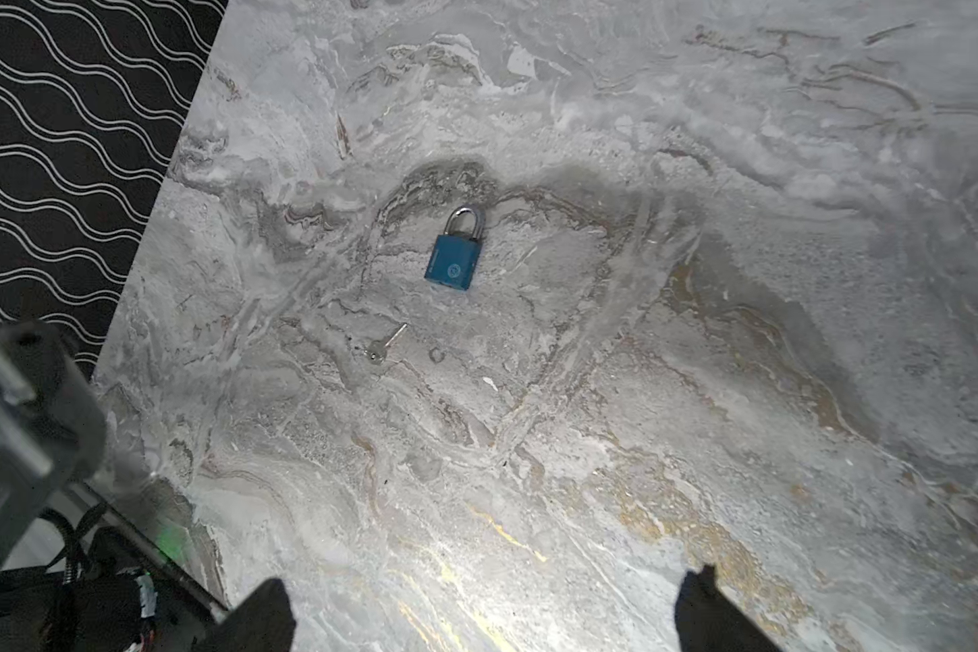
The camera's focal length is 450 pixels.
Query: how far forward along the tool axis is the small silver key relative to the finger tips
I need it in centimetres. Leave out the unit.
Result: 27.2
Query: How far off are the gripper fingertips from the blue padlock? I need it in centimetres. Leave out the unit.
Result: 27.6
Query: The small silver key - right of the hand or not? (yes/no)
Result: no
